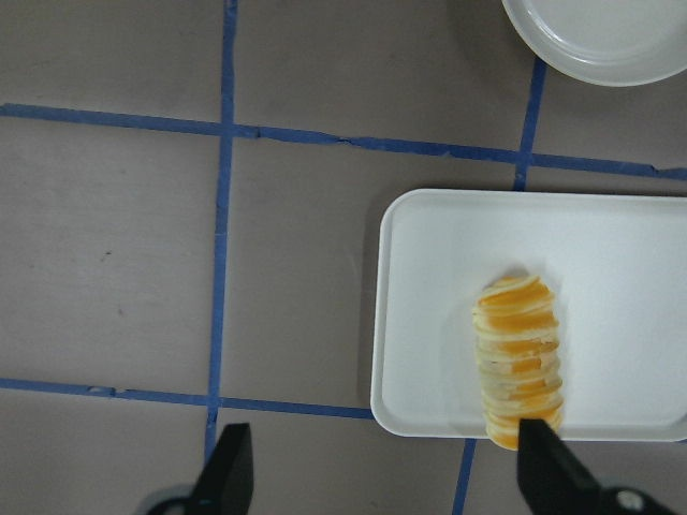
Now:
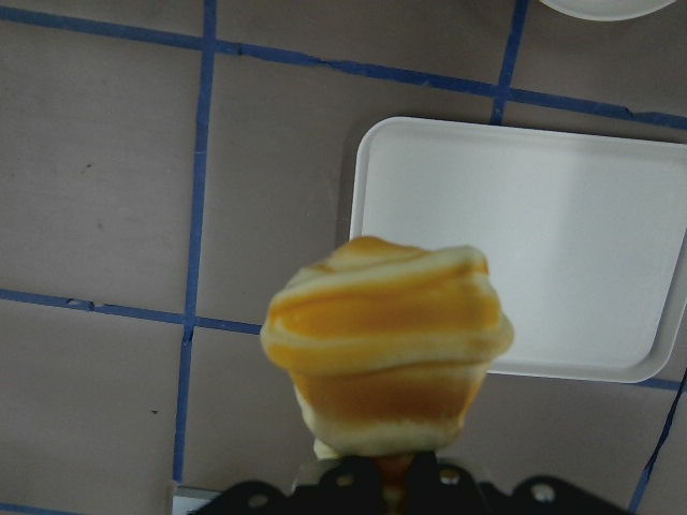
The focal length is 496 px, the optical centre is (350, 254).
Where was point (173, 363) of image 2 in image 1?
[199, 446]
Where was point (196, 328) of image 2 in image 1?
[221, 409]
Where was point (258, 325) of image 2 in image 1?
[284, 402]
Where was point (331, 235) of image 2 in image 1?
[356, 308]
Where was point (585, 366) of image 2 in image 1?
[626, 428]
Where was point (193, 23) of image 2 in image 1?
[211, 109]
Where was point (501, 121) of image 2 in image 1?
[525, 187]
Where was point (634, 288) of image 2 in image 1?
[672, 346]
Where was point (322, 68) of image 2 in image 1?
[341, 145]
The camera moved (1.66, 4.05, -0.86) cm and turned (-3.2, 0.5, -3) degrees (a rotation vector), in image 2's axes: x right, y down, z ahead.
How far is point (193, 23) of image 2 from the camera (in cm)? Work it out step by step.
Same point in image 1: (211, 109)
Lens distortion: small
With the camera's turn undone = (211, 109) rotated by (3.2, -0.5, 3) degrees = (212, 71)
Shift in y = 71 - 23 = 48 px
Pixels from centre = 71 - 254 = -183 px
Depth = (focal length * move down - pixels from centre * move ahead) / shift = (496 * 4.05 - (-183) * (-0.86)) / 48 = (2008.8 - 157.38) / 48 = 1851.42 / 48 = 38.6 cm
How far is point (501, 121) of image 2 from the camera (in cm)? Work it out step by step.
Same point in image 1: (525, 187)
Lens distortion: small
With the camera's turn undone = (525, 187) rotated by (3.2, -0.5, 3) degrees = (526, 168)
Shift in y = 168 - 121 = 47 px
Pixels from centre = 168 - 254 = -86 px
Depth = (focal length * move down - pixels from centre * move ahead) / shift = (496 * 4.05 - (-86) * (-0.86)) / 47 = (2008.8 - 73.96) / 47 = 1934.84 / 47 = 41.2 cm
